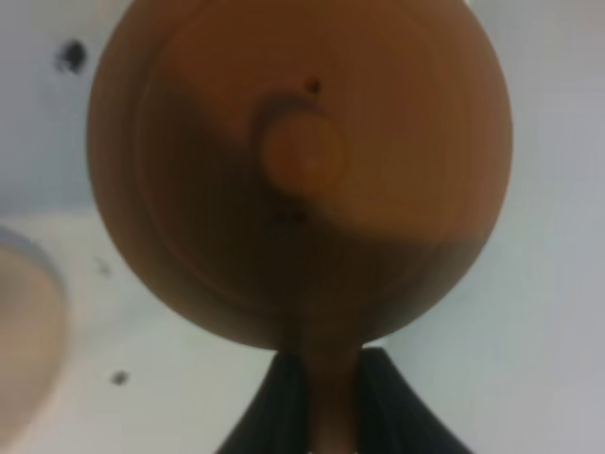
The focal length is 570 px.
Relative to the camera, pixel column 84, row 289 sits at a depth of 24 cm.
Relative to the camera, pixel column 499, row 402 sits at a depth of 45 cm.
Relative to the camera, pixel column 49, row 305 sits at a depth of 23 cm.
Relative to the camera, pixel column 102, row 277 sits at a depth of 25 cm.
Relative to the camera, pixel column 29, row 86 sits at a depth of 18 cm.
Relative to the camera, pixel column 212, row 389 sits at a depth of 37 cm.
The distance from the camera to pixel column 59, row 279 is 23 cm.
